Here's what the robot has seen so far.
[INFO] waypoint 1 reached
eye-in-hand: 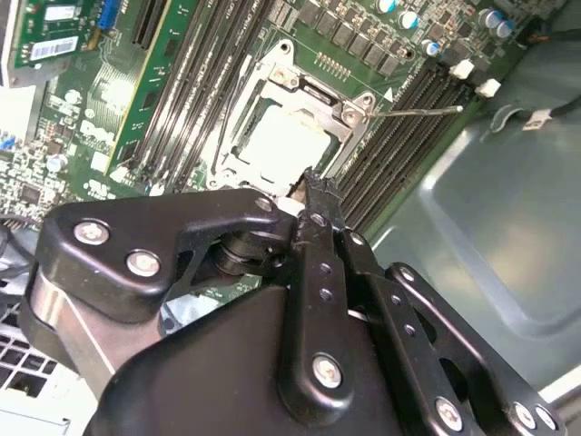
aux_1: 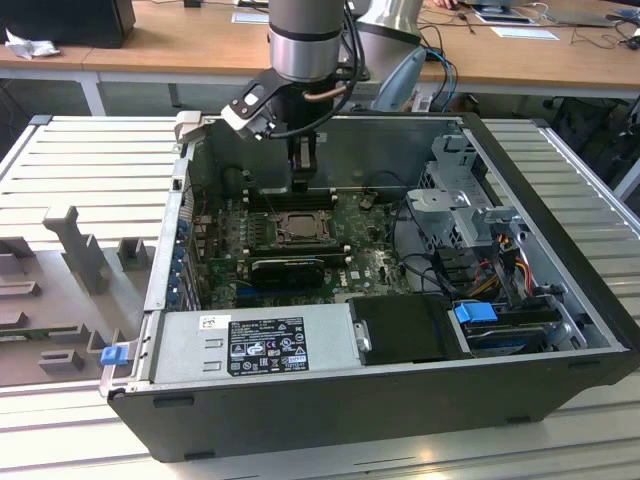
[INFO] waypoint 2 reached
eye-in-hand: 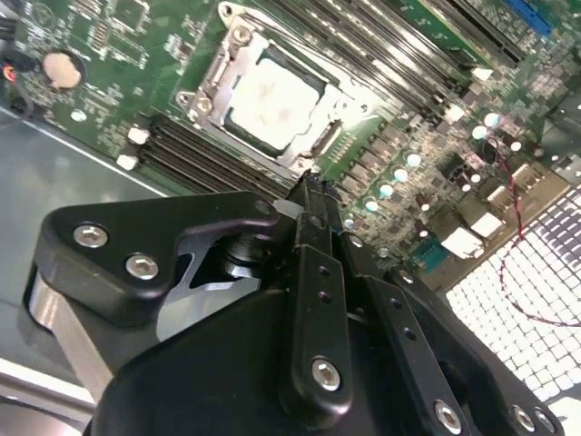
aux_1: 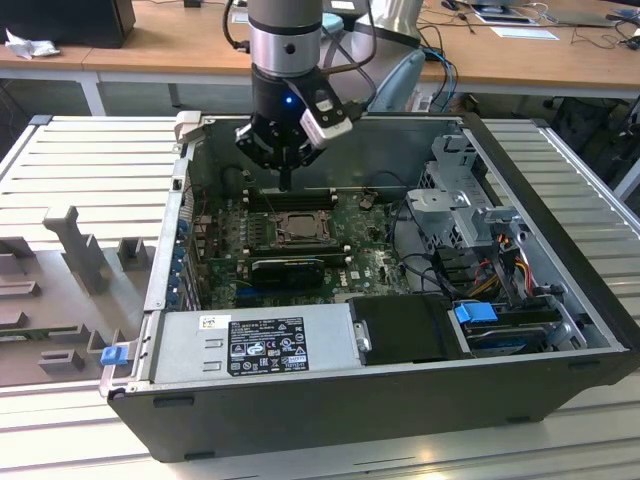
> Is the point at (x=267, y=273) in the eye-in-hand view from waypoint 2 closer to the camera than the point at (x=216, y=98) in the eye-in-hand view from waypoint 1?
Yep
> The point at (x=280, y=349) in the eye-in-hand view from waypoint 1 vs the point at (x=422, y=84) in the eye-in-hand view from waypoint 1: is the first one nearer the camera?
Yep
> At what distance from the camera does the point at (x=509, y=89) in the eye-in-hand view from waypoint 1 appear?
203 millimeters
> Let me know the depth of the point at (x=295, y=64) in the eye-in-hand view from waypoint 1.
199 millimeters
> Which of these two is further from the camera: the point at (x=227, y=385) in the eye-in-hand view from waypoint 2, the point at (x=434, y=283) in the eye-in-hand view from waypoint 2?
The point at (x=434, y=283) in the eye-in-hand view from waypoint 2
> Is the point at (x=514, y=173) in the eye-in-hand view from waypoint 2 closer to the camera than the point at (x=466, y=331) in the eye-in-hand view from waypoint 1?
Nope
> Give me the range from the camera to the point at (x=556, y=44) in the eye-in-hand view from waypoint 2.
196 millimeters
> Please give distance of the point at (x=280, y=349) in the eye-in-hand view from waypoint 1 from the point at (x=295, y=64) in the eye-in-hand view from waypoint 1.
170 millimeters
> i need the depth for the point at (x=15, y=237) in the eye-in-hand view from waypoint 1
259 millimeters
